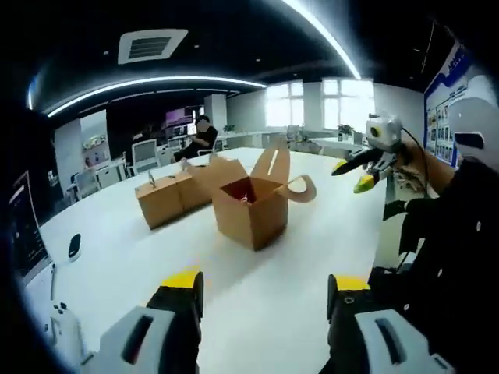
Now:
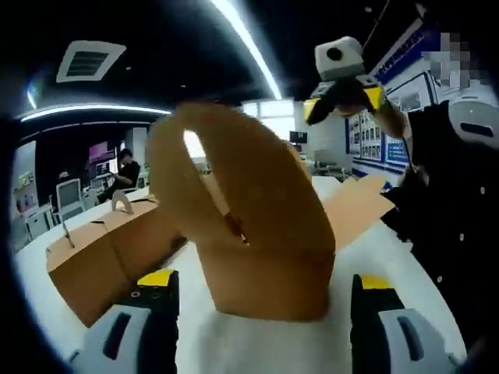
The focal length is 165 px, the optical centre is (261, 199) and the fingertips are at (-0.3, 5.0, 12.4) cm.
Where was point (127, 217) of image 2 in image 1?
[189, 176]
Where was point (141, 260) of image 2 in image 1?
[192, 200]
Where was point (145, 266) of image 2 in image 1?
[194, 204]
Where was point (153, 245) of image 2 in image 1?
[201, 194]
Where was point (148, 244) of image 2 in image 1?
[199, 192]
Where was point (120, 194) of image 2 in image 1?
[187, 162]
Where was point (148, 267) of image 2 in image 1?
[196, 204]
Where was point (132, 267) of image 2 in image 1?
[187, 202]
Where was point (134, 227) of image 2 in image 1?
[192, 181]
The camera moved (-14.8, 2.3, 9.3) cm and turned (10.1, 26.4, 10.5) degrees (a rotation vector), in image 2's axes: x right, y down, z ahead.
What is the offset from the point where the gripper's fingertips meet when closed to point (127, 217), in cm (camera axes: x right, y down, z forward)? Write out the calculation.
Same point in image 1: (189, 176)
Lens distortion: too large to triangulate
Depth by eye ≈ 15.5 cm
Right of the camera ≈ -16.8 cm
Down from the camera ≈ 2.2 cm
Offset = (right, down, depth) - fingertips = (-16.8, 2.2, 15.5) - (-0.3, 5.0, 12.4) = (-16.5, -2.8, 3.1) cm
Is that point where the fingertips would close? no
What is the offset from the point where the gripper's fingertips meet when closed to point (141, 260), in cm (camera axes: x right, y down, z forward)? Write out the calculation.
Same point in image 1: (192, 200)
Lens distortion: too large to triangulate
Depth by eye ≈ 16.1 cm
Right of the camera ≈ -15.6 cm
Down from the camera ≈ 7.9 cm
Offset = (right, down, depth) - fingertips = (-15.6, 7.9, 16.1) - (-0.3, 5.0, 12.4) = (-15.3, 2.9, 3.7) cm
Is that point where the fingertips would close? no
